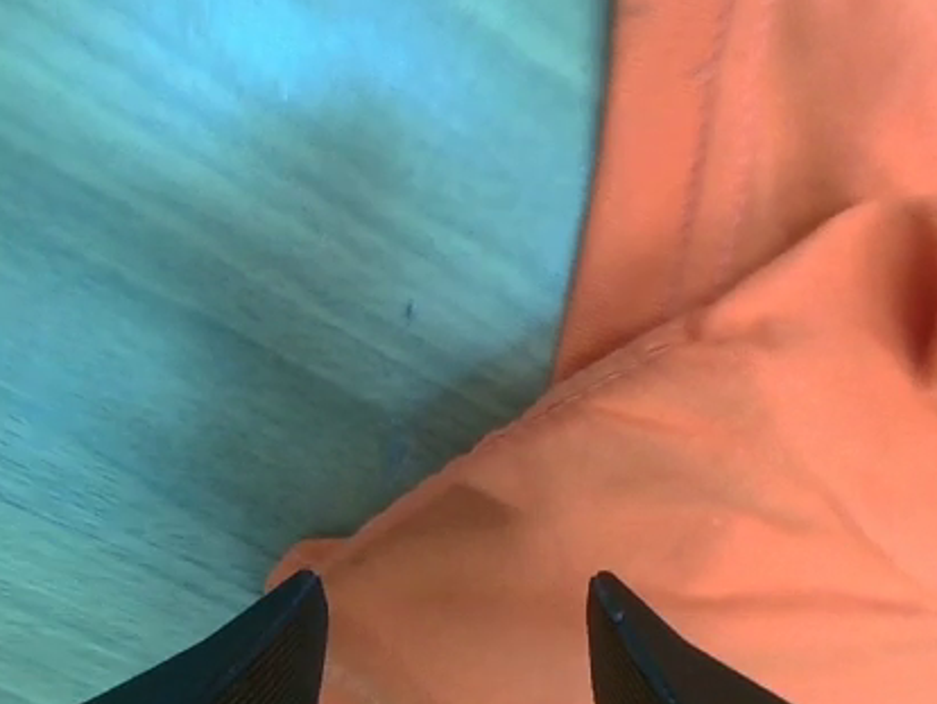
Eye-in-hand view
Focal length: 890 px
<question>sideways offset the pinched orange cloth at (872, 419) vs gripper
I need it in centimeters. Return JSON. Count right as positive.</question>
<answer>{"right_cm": 8.2}</answer>
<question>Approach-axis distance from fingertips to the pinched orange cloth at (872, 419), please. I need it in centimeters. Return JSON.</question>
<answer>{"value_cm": 3.8}</answer>
